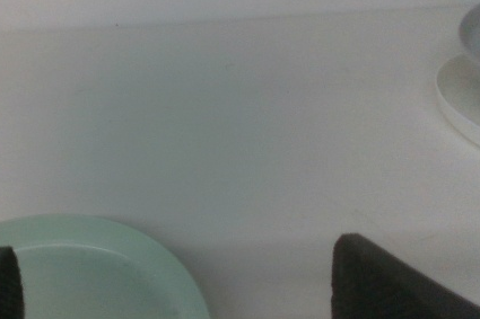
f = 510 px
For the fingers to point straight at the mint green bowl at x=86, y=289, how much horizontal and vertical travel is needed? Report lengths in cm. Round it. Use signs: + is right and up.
[-5, -11]
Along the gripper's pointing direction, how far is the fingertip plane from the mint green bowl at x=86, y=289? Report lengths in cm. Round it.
14
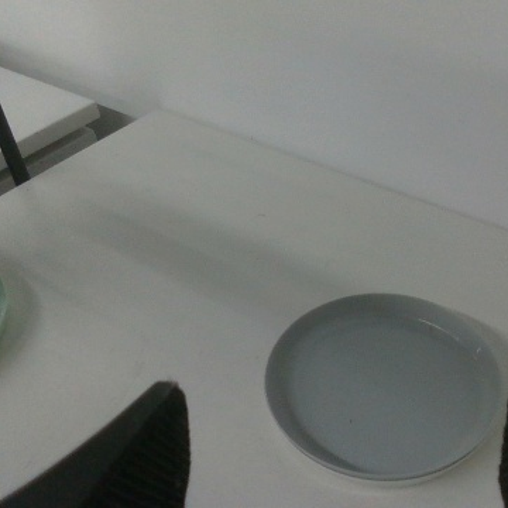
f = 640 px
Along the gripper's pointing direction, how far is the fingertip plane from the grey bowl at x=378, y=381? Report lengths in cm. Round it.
35
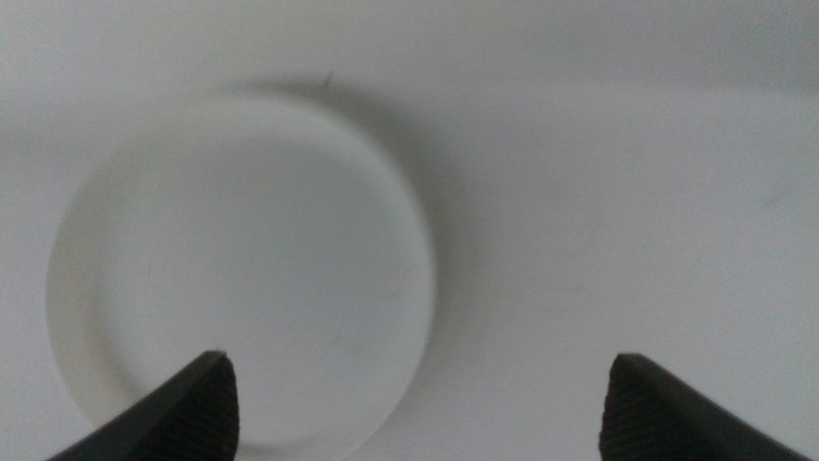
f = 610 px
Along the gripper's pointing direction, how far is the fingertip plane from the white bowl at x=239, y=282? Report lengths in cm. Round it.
17
